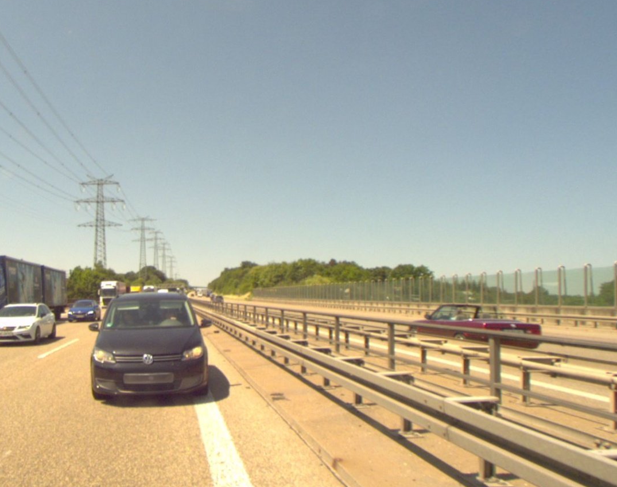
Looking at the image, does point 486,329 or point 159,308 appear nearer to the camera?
point 159,308

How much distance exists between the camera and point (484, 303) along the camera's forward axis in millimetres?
44544

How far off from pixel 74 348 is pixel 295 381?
31.4 ft

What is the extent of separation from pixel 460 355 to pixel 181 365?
4.32 meters

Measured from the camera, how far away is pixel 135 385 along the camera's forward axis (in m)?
6.59

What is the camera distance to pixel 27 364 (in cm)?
1160

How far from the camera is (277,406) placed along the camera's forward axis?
7.16 metres

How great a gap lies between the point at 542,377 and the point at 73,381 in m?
7.73

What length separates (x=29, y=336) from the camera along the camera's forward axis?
15.1m

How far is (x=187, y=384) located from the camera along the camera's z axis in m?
7.20

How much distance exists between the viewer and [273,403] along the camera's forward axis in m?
7.35

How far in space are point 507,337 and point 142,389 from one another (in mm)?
9110

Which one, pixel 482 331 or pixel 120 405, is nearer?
pixel 120 405

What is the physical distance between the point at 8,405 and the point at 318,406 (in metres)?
4.75

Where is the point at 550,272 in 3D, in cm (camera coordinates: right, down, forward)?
(1425, 209, 3849)

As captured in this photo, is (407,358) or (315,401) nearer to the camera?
(315,401)

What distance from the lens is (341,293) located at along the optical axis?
254 ft

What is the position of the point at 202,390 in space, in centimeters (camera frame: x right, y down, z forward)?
(-161, 219, 756)

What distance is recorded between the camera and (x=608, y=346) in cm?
1158

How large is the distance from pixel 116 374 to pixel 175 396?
873 mm

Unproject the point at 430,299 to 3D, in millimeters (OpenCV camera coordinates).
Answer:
(10085, 5276, 52278)

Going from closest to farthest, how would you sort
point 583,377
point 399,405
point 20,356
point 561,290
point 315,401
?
point 399,405 → point 583,377 → point 315,401 → point 20,356 → point 561,290

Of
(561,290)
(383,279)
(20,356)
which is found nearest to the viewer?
(20,356)
